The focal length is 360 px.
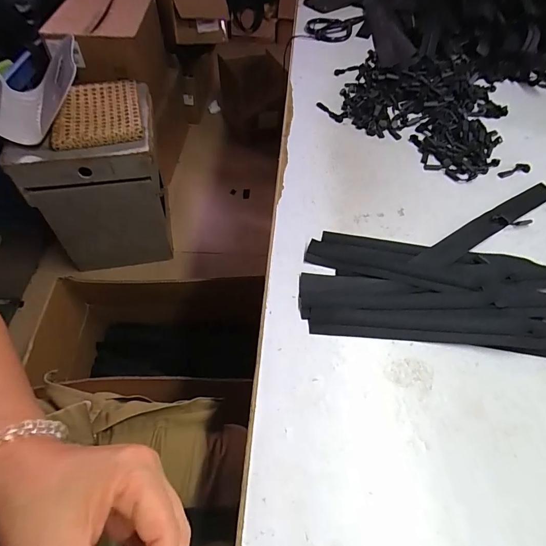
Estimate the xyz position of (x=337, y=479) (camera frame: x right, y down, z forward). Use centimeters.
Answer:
(5.3, 17.1, 29.9)

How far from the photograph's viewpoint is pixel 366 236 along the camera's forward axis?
1.501 feet

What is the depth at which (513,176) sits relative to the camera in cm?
53.6

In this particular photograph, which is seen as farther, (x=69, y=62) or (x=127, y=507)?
(x=69, y=62)

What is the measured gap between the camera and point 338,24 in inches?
31.68

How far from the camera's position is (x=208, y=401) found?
463mm

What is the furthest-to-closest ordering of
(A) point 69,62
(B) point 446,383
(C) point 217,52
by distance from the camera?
(C) point 217,52, (A) point 69,62, (B) point 446,383

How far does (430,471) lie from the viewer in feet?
0.993

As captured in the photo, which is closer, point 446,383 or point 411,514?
point 411,514

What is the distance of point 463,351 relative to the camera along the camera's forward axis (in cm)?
36.9

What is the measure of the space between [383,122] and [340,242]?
26.8 centimetres

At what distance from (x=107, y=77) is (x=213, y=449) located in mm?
1225

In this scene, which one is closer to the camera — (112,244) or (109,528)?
(109,528)

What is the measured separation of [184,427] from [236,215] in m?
1.320

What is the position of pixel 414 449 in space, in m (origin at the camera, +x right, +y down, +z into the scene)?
(0.124, 0.154, 0.313)

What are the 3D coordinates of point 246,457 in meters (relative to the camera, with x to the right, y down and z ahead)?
(-0.022, 0.157, 0.309)

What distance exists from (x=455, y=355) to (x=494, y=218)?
8.78 inches

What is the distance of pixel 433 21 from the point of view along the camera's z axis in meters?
0.705

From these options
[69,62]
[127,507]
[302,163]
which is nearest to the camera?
[127,507]

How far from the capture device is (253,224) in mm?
1670

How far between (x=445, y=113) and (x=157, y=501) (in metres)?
0.663

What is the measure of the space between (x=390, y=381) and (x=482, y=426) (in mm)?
86

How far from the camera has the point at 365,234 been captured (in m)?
0.458
